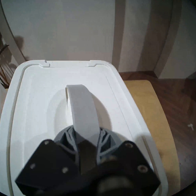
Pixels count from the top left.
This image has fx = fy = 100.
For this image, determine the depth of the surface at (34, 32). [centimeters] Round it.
100
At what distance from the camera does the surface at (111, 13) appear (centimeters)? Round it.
83
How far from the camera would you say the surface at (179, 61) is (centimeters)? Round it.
128
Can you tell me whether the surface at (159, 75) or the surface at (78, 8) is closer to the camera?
surface at (78, 8)
